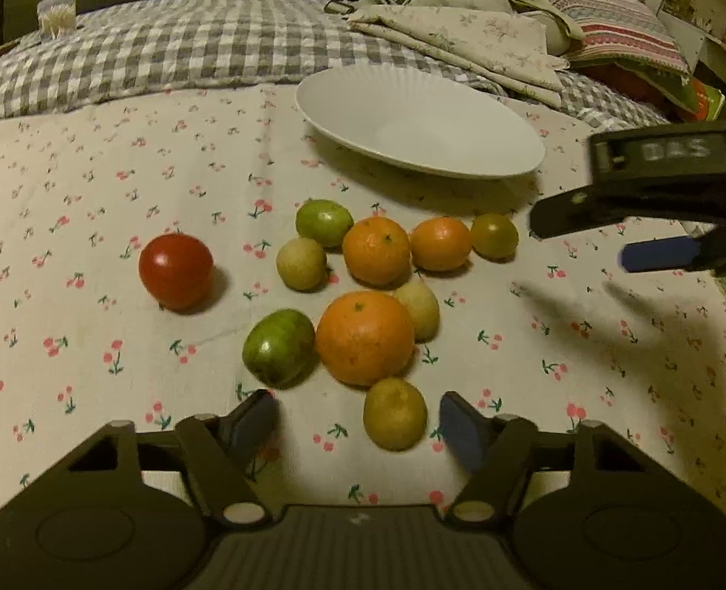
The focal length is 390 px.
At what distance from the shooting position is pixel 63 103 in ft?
1.020

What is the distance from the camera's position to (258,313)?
191 millimetres

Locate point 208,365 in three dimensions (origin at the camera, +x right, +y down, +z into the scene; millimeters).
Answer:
(-71, 32, 168)

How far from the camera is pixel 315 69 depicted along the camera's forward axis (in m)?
0.376

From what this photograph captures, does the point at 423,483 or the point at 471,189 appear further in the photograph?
the point at 471,189

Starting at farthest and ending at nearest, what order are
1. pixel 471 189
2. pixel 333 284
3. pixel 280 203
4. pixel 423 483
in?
pixel 471 189 > pixel 280 203 > pixel 333 284 > pixel 423 483

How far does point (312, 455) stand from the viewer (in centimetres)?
14.8

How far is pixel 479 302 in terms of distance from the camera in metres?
0.218

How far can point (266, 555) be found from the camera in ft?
0.159

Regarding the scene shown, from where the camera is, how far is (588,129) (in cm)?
40.4

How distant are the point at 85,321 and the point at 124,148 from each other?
0.187 metres

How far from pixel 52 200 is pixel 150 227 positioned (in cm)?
11.1

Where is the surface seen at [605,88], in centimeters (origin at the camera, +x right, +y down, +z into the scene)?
(43.0, -36.8, 52.4)

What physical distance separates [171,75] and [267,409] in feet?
1.270

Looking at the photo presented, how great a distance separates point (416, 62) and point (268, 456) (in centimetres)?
44.7

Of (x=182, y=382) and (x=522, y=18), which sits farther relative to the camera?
(x=522, y=18)

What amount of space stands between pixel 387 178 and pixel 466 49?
0.294m

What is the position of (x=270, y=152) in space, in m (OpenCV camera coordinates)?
(-0.072, -0.112, 0.287)

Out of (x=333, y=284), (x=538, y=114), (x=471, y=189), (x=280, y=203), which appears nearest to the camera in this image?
(x=333, y=284)

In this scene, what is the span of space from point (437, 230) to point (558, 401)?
11.4 cm

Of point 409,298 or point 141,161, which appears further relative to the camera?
point 141,161

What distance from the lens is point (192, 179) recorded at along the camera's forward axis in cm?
25.5

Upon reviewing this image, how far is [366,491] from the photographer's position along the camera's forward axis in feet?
0.464
